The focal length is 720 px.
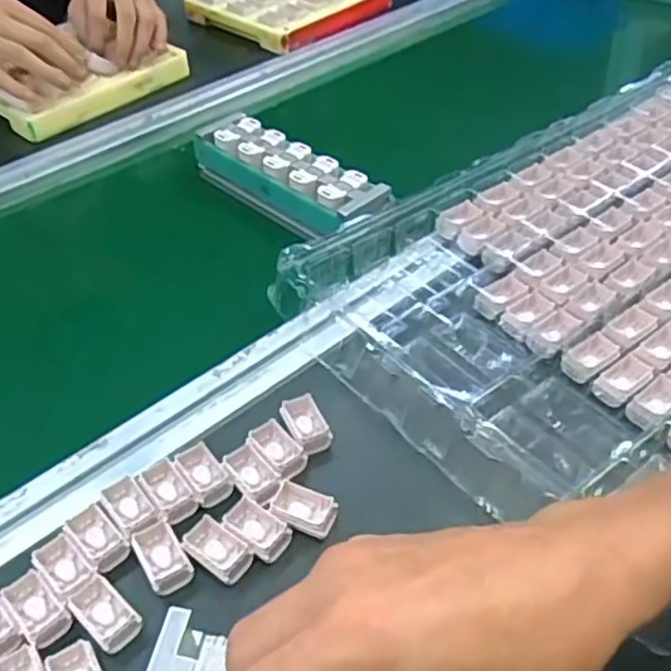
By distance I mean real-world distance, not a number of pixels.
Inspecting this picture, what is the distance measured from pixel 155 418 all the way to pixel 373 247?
212 millimetres

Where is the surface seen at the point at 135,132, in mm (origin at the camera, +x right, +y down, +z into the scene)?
(-201, -203, 732)

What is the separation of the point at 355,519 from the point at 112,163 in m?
0.456

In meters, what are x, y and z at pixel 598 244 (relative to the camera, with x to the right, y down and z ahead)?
(0.199, -0.068, 0.551)

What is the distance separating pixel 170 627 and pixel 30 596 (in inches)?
3.91

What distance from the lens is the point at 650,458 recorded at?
0.425 meters

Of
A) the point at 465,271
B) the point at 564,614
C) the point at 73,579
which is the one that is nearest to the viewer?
the point at 564,614

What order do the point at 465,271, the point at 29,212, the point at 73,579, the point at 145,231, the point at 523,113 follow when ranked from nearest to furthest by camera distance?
the point at 73,579, the point at 465,271, the point at 29,212, the point at 145,231, the point at 523,113

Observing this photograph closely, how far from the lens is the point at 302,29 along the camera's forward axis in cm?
84.6

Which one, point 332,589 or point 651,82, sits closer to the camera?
point 332,589

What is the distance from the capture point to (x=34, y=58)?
692 millimetres

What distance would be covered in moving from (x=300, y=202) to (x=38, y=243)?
10.43 inches

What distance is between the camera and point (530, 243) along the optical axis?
552 mm

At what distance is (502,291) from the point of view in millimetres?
521

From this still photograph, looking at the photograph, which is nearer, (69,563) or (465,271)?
(69,563)

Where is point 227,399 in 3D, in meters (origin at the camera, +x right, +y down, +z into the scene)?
(-0.070, 0.041, 0.463)

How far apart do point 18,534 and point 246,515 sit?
0.127 metres

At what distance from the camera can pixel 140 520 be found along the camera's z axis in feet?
1.297

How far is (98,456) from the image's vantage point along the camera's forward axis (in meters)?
0.433

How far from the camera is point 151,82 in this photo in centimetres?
77.2

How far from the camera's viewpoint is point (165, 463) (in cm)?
41.4

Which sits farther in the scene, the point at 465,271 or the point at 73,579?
the point at 465,271
